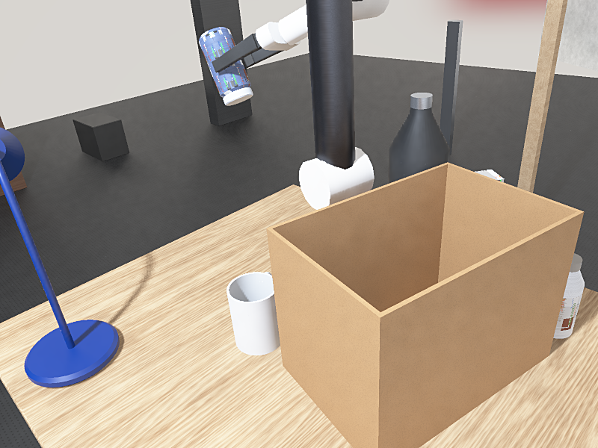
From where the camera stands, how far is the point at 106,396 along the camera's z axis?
0.644 meters

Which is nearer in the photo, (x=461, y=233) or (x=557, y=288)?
(x=557, y=288)

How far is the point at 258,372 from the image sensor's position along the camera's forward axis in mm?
662

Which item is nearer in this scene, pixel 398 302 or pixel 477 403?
pixel 477 403

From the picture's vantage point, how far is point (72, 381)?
0.659m

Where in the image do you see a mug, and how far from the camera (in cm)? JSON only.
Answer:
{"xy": [254, 315], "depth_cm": 65.4}

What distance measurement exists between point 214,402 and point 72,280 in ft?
5.583

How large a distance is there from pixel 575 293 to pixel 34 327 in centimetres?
81.0

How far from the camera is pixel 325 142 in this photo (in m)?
0.686

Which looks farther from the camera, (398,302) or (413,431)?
(398,302)

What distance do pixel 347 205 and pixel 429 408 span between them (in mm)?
254

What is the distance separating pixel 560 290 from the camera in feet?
1.935

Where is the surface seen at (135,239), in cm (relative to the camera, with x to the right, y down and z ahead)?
(-80.0, 7.5, 236.2)

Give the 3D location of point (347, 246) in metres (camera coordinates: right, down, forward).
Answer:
(0.065, 0.030, 0.642)

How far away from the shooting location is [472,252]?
0.702 m

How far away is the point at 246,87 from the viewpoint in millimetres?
907

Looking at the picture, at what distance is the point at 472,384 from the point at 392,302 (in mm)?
204

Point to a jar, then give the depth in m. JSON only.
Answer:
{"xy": [230, 76], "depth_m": 0.890}

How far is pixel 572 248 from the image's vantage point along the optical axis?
56.3 cm
